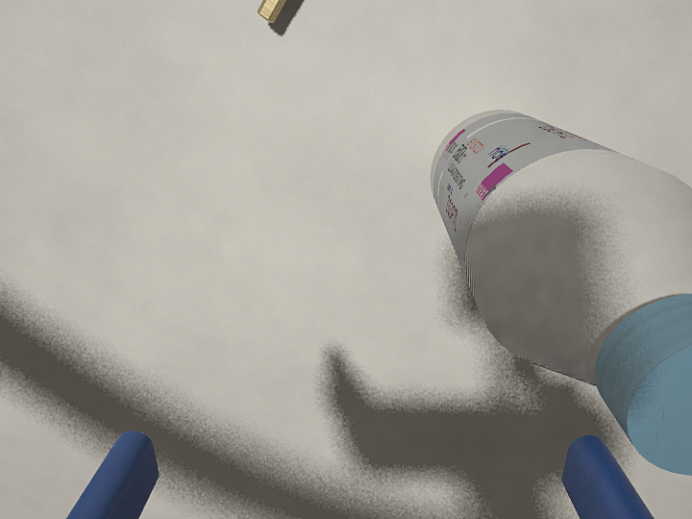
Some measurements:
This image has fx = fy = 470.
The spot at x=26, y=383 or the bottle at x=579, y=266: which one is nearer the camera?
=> the bottle at x=579, y=266
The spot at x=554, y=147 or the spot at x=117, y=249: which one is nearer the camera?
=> the spot at x=554, y=147
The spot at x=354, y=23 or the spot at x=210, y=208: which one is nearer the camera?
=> the spot at x=354, y=23
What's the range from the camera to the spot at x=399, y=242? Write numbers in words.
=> ten inches
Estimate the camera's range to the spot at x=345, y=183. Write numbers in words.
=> nine inches
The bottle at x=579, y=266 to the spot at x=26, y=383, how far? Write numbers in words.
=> thirteen inches
